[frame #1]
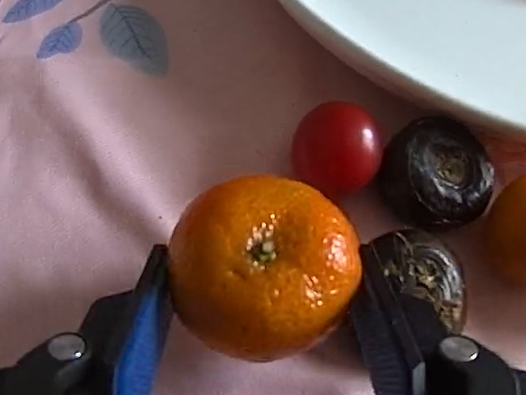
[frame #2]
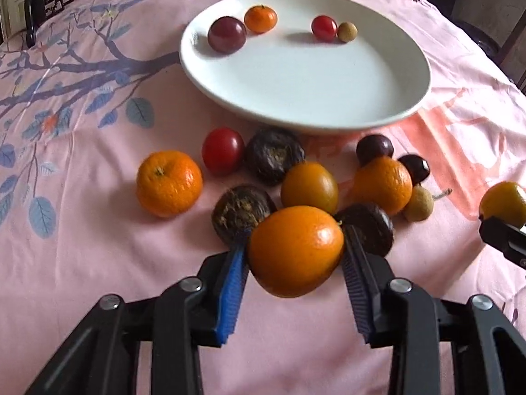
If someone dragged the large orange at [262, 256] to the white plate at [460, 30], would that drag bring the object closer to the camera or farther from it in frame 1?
farther
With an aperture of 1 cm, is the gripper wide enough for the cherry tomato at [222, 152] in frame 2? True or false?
false
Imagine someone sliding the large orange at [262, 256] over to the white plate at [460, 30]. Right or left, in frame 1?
right
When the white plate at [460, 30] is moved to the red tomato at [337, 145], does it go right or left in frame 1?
left
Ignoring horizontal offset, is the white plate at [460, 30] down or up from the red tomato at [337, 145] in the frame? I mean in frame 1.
up
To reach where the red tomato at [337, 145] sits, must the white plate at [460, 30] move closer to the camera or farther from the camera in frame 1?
closer
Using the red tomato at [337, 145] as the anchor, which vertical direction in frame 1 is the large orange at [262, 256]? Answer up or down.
down
